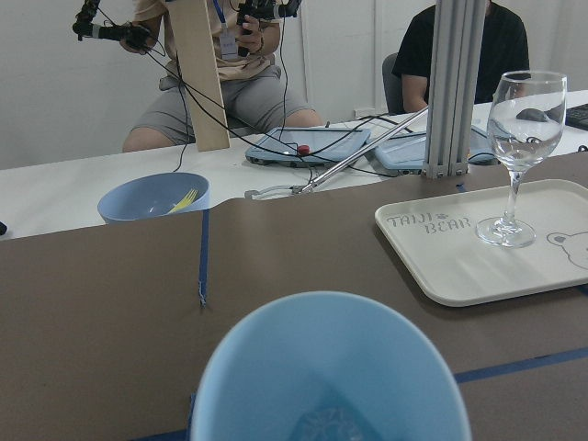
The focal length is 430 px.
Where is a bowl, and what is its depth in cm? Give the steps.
Pixel: (150, 197)
Endpoints: (98, 205), (208, 187)
Apparent span = sqrt((208 - 98)**2 + (205 - 187)**2) = 111 px
Actual span ~ 19.6 cm
Depth = focal length * actual span / apparent span = 430 * 19.6 / 111 = 75.9 cm
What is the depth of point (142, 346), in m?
0.430
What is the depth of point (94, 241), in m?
0.627
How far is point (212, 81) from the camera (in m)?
1.144
